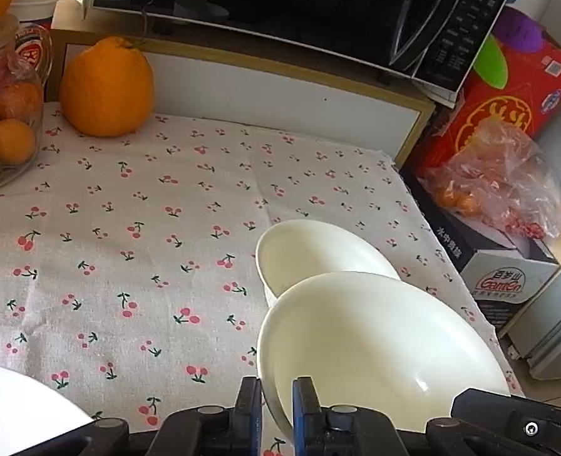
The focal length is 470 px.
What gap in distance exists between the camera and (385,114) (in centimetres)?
59.4

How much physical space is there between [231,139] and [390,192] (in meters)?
0.19

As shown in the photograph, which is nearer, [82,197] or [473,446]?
[473,446]

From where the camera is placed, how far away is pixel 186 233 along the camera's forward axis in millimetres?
357

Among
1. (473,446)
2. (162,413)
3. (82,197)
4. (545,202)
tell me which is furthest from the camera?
(545,202)

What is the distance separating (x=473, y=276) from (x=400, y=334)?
0.56m

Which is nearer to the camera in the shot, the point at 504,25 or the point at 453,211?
the point at 504,25

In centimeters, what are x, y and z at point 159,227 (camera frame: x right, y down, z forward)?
(-9.3, -0.2, 35.3)

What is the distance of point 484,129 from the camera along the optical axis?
27.79 inches

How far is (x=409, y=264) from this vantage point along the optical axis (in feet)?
1.41

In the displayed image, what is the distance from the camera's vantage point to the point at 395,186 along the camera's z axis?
20.87 inches

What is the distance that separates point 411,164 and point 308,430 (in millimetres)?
773

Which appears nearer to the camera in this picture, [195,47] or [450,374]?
[450,374]

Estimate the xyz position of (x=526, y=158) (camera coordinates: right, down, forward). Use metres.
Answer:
(0.410, -0.125, 0.699)

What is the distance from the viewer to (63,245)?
0.30 metres

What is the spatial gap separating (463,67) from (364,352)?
447 millimetres

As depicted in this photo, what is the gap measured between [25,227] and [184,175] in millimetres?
156

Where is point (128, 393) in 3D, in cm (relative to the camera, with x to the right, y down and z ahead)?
(-8.5, 9.0, 23.8)

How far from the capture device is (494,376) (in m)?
0.18

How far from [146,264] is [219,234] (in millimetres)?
71

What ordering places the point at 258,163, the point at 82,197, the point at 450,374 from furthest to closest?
1. the point at 258,163
2. the point at 82,197
3. the point at 450,374

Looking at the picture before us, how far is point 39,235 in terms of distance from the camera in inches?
11.68

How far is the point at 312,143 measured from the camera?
0.55 metres
